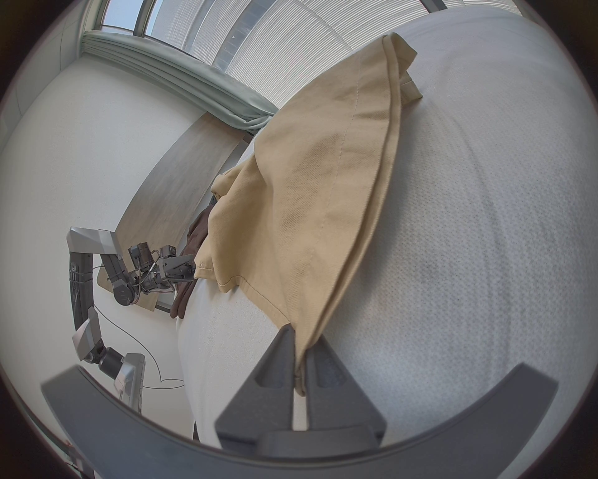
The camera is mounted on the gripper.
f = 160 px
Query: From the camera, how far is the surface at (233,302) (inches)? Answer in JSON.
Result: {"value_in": 6.9}
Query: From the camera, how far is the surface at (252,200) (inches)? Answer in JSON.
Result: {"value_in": 5.8}
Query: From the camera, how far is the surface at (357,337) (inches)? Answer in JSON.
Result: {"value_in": 2.5}
